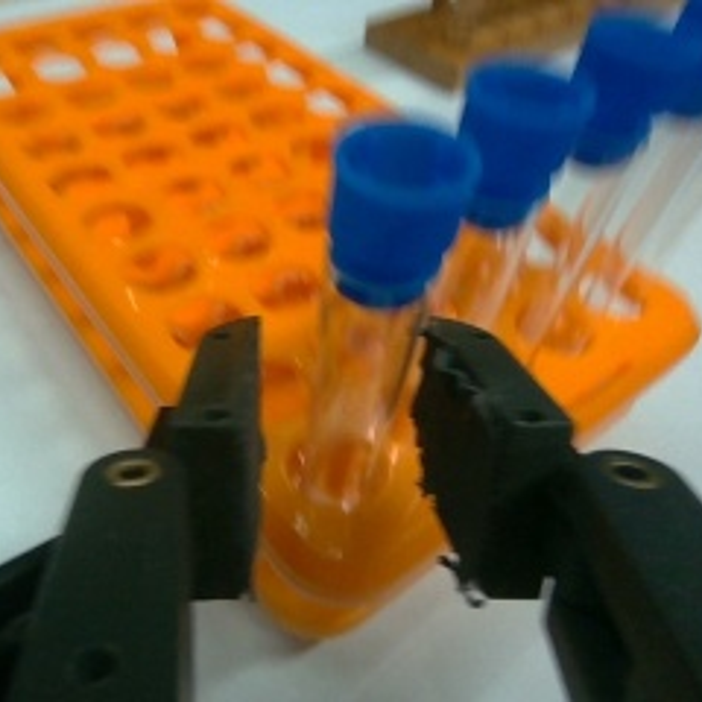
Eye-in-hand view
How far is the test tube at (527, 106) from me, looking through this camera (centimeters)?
About 8.1 centimeters.
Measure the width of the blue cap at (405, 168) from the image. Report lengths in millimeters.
About 12 millimeters.
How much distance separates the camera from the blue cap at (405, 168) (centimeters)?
About 6.3 centimeters.
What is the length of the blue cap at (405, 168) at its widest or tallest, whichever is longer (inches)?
About 0.7 inches.
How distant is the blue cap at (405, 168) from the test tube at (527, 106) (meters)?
About 0.029 meters.
